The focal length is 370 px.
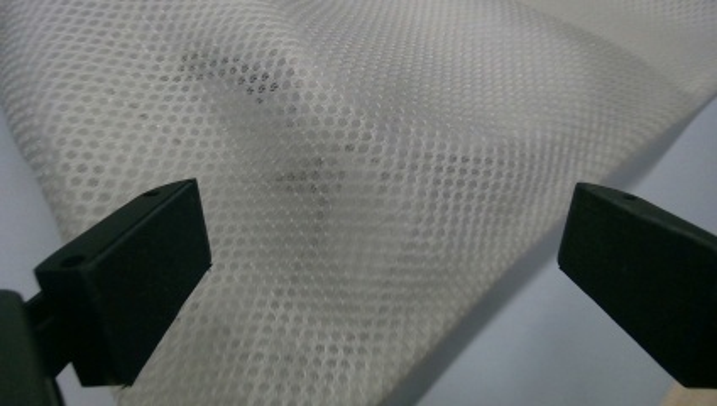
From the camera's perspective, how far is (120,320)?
0.199ft

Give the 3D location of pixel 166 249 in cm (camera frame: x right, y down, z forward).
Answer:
(-3.7, 0.9, 7.1)

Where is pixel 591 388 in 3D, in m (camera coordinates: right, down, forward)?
(0.082, 0.065, 0.128)

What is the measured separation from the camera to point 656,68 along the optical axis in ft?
0.616

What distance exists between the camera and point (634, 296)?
0.075 metres

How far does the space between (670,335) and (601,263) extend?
1.9cm

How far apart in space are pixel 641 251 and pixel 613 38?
0.183 metres

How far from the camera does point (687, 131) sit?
0.176m

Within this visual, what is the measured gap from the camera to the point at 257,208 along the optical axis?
0.139m

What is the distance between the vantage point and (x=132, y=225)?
6.3 cm

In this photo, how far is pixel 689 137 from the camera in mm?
175

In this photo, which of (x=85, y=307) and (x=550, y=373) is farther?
(x=550, y=373)

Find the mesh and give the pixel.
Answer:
[372, 210]

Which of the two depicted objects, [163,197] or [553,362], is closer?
[163,197]

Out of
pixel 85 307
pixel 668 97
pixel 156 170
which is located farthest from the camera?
pixel 668 97

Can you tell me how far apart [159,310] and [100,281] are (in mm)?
17

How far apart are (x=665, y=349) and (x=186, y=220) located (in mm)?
99

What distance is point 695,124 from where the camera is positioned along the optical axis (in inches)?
7.03
